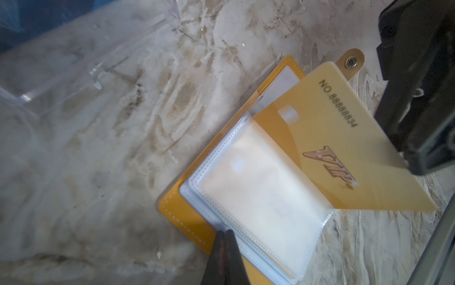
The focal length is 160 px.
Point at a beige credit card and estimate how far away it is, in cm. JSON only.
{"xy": [318, 122], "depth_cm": 8.7}
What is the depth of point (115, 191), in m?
0.09
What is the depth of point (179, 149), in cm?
10.1
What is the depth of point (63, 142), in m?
0.08
